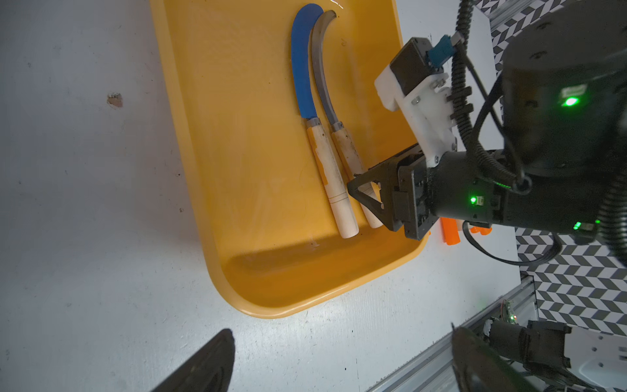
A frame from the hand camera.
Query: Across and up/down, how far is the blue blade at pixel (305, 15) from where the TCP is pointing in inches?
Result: left by 1.0 in / up by 6.3 in
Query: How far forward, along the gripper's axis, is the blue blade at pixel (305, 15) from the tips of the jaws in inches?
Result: 10.8 in
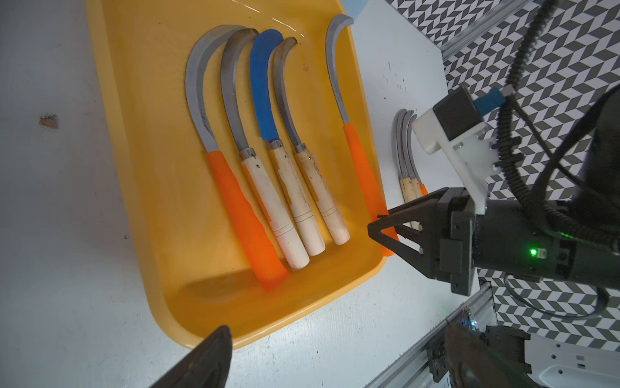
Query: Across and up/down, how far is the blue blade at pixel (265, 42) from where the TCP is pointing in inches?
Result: left by 2.8 in / up by 5.3 in
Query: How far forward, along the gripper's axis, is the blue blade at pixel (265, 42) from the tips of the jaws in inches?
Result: 10.5 in
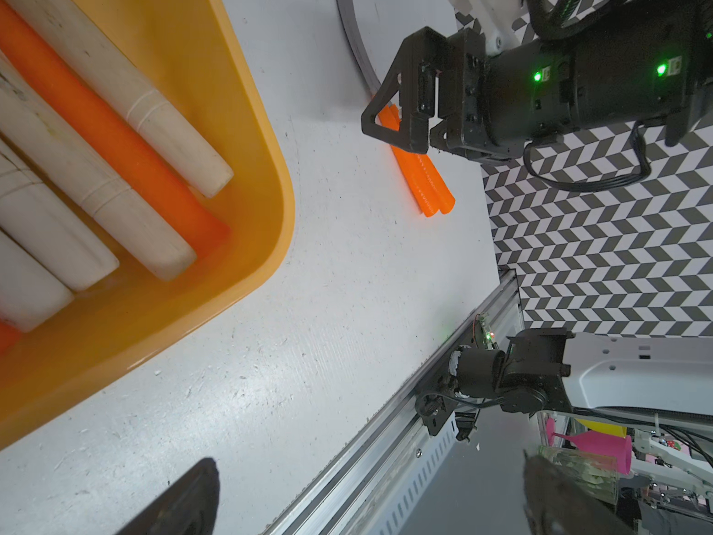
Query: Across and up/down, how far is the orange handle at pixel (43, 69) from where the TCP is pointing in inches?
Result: left by 5.4 in / up by 4.2 in
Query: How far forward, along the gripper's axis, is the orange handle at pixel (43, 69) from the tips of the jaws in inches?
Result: 4.0 in
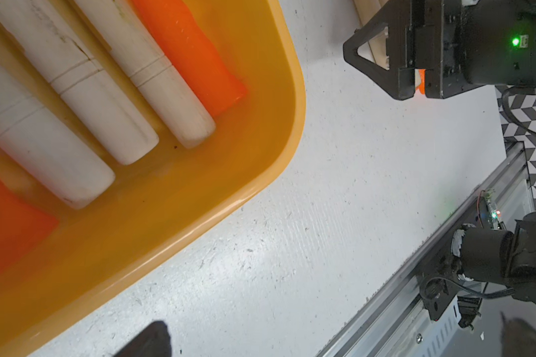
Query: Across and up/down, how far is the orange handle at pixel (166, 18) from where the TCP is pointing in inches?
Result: left by 3.2 in / up by 2.3 in
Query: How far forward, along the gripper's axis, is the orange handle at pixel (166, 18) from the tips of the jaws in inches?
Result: 5.2 in
